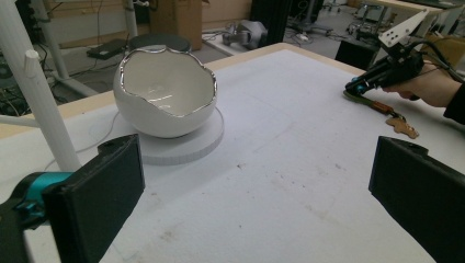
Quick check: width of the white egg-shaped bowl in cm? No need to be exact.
13
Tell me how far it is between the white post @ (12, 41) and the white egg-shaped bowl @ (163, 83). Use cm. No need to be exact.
19
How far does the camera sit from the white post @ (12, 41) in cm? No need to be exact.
18
